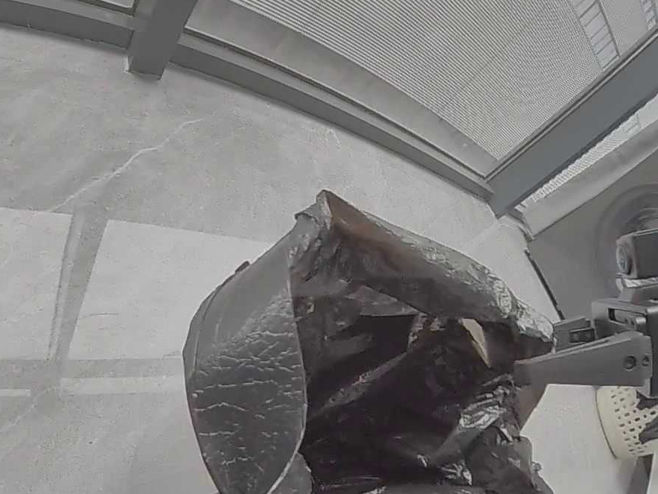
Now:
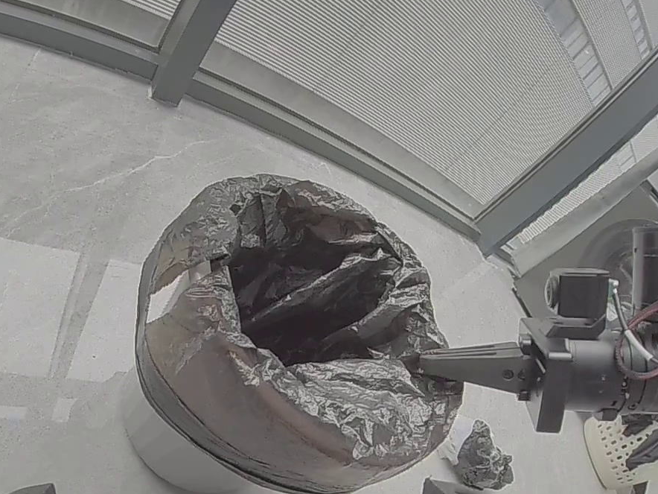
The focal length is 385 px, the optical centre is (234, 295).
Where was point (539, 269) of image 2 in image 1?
[552, 230]
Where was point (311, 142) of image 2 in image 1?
[316, 107]
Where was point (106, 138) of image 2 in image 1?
[77, 135]
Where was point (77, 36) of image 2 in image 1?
[33, 5]
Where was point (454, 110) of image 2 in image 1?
[471, 65]
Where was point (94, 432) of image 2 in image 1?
out of view
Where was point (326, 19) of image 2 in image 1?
out of view
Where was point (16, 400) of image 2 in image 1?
out of view
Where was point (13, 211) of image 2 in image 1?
out of view
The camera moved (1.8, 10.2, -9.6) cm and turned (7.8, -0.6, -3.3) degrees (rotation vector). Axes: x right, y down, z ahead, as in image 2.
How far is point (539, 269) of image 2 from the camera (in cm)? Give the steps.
Match in image 1: (552, 230)
Lens distortion: too large to triangulate
Depth: about 142.3 cm
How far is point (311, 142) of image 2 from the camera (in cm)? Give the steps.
Match in image 1: (316, 107)
Lens distortion: too large to triangulate
Depth: about 102.9 cm
